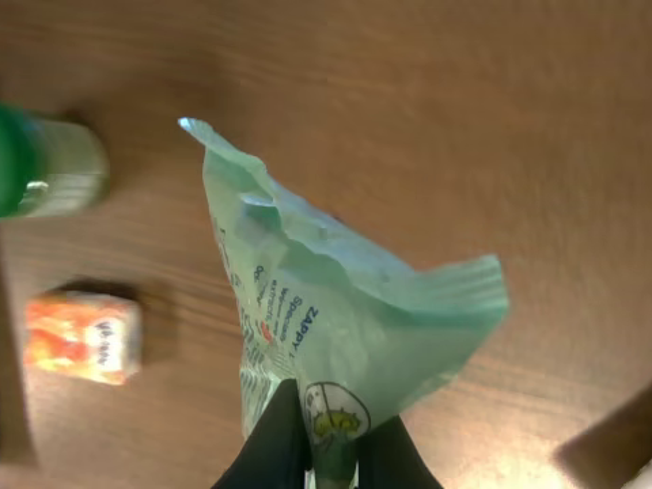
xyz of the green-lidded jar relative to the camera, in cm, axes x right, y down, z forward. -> -16.3, -4.1, 22.2
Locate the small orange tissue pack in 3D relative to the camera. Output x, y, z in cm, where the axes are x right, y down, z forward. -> -15.8, 5.4, 28.9
